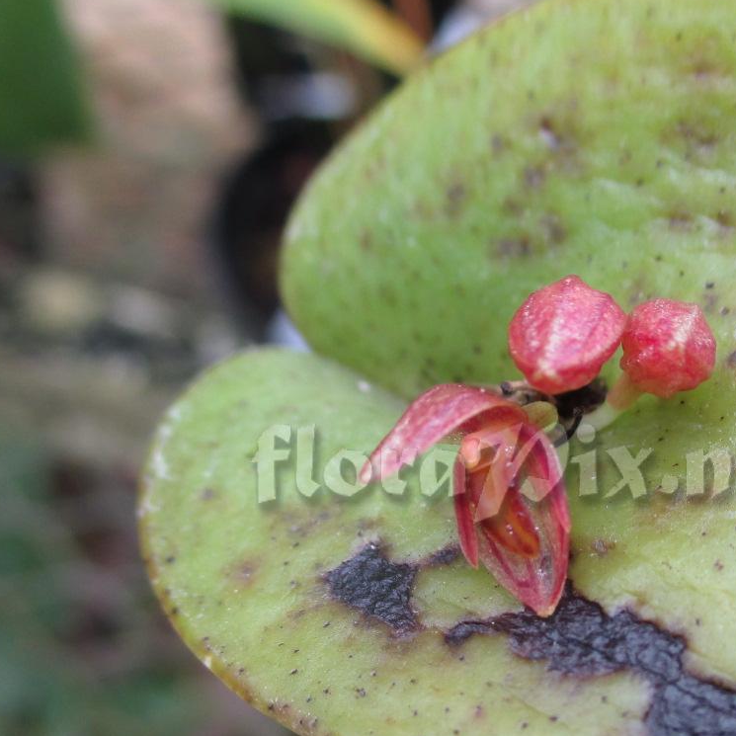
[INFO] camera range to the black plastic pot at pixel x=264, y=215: 296 mm
